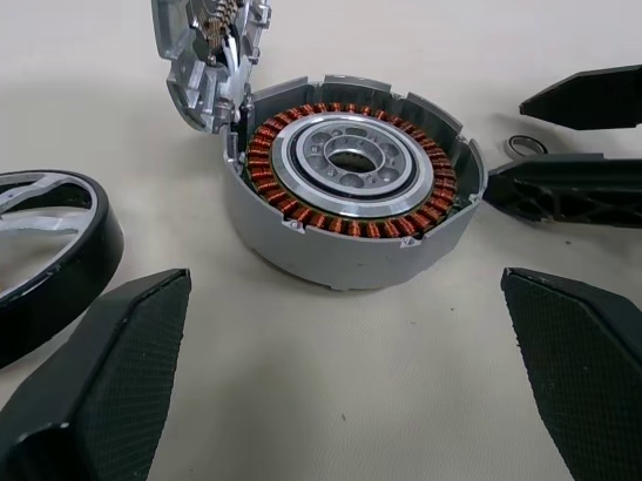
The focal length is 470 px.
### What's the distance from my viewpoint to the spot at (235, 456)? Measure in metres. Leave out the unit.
0.111

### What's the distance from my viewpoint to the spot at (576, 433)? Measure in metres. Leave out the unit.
0.075

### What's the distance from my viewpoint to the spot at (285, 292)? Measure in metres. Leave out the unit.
0.151

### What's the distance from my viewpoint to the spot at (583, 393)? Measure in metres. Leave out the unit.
0.074

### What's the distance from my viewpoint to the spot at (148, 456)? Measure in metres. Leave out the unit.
0.076

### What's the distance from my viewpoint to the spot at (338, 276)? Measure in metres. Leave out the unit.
0.146

